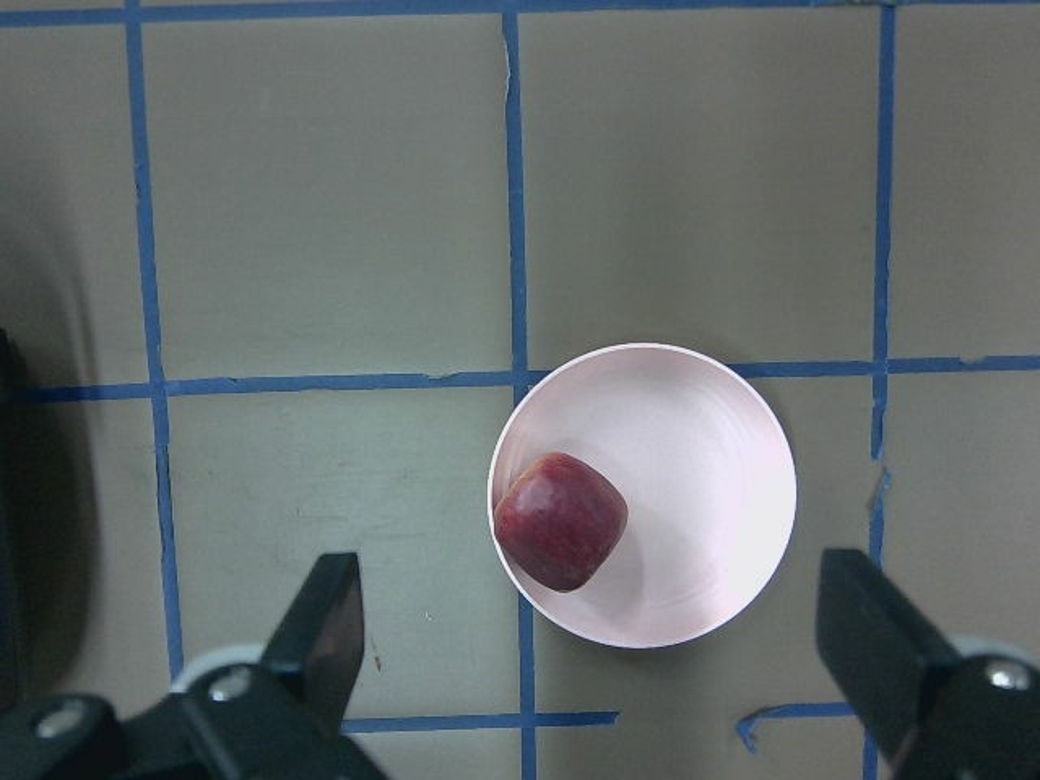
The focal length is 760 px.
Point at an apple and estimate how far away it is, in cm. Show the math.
Pixel: (561, 519)
Opposite edges: (522, 567), (597, 473)
Apparent size = √((597 - 522)² + (567 - 473)²) = 120 px
Physical size ≈ 7.1 cm
Depth = focal length × physical size / apparent size = 760 × 7.1 / 120 = 45.0 cm
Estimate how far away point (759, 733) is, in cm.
53.0
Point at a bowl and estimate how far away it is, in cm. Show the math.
Pixel: (684, 437)
Opposite edges: (641, 343), (641, 647)
Apparent size = 647 - 343 = 304 px
Physical size ≈ 19.6 cm
Depth = focal length × physical size / apparent size = 760 × 19.6 / 304 = 49.0 cm
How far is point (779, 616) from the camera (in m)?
0.52
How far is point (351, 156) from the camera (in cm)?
48.9
